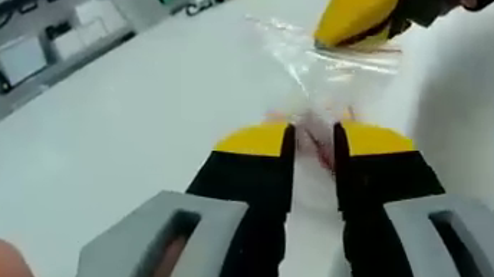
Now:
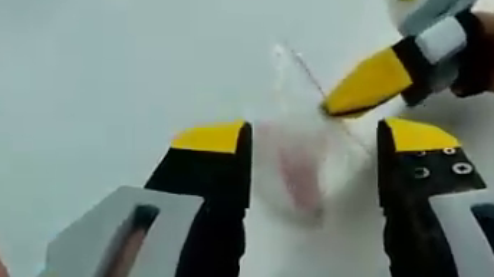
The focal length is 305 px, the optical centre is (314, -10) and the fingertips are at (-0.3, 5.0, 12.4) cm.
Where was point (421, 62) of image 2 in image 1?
out of view
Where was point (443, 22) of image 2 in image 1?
out of view
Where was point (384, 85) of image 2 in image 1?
out of view
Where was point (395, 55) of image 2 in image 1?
out of view
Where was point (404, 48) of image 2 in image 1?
out of view
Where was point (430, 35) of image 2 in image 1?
out of view
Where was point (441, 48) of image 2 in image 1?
out of view
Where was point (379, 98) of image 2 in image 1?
[383, 10]
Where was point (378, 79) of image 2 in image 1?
out of view
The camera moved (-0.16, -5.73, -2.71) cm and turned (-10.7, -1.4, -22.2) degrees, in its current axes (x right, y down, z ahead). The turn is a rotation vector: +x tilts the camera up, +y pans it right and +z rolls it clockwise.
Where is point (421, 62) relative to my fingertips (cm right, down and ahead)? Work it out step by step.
Same point in image 1: out of view, so can't triangulate
Estimated depth ≈ 14.2 cm
Right of the camera ≈ 5.3 cm
Down from the camera ≈ 3.6 cm
From the fingertips = (right, down, depth) - fingertips = (5.3, 3.6, 14.2) - (-0.3, 5.0, 12.4) = (5.6, -1.4, 1.8) cm
Would the fingertips close on that exact spot? no
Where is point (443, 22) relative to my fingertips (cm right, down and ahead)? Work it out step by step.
Same point in image 1: out of view, so can't triangulate
Estimated depth ≈ 15.5 cm
Right of the camera ≈ 7.0 cm
Down from the camera ≈ 1.7 cm
From the fingertips = (right, down, depth) - fingertips = (7.0, 1.7, 15.5) - (-0.3, 5.0, 12.4) = (7.3, -3.3, 3.1) cm
Would the fingertips close on that exact spot? no
